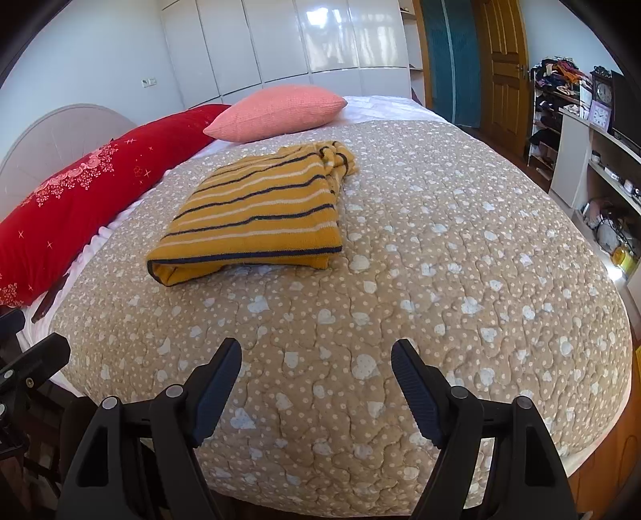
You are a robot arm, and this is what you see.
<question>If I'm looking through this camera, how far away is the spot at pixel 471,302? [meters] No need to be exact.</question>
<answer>0.17</answer>
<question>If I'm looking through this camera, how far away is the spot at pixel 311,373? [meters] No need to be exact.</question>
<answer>0.16</answer>
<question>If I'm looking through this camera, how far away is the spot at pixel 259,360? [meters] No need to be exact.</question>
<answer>0.17</answer>
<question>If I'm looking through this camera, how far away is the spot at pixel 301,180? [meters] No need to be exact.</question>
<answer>0.24</answer>
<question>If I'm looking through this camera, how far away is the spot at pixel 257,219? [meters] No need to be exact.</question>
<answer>0.21</answer>
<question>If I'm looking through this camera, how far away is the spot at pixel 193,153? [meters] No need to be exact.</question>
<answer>0.78</answer>
